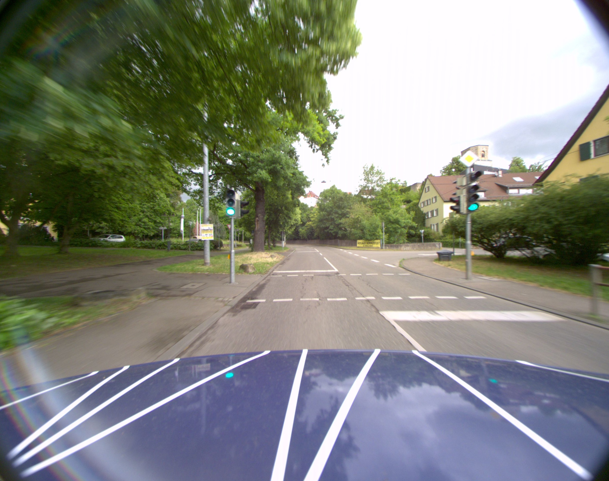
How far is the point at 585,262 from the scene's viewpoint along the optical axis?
29.0 feet

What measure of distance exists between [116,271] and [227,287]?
723cm

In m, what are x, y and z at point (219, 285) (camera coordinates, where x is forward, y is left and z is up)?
(7.74, 3.13, -1.55)

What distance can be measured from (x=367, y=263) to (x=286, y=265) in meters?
5.79

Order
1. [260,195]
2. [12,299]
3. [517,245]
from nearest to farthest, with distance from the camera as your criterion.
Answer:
[12,299]
[517,245]
[260,195]

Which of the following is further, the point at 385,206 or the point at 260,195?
the point at 385,206

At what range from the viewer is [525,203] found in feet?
30.3

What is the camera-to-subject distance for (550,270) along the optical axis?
30.6ft

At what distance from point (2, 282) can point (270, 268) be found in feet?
32.3

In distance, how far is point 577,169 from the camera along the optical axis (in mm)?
17295

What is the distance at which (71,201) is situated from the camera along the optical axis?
13653mm

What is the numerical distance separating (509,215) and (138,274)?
18.0 m

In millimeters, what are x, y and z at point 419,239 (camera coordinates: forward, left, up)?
(41558, -22104, 577)

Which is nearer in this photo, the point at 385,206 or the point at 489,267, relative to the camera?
the point at 489,267

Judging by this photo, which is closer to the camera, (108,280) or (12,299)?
(12,299)

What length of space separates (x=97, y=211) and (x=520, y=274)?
24784 millimetres

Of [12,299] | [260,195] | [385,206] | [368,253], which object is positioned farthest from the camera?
[385,206]

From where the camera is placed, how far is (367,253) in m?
25.6

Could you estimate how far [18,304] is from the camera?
5.34 m

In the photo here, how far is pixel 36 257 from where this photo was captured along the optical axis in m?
12.3

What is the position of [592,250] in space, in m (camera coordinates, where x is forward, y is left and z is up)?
(8.77, -11.76, -0.31)

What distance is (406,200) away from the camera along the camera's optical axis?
72047 mm

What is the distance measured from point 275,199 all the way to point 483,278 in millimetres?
22054
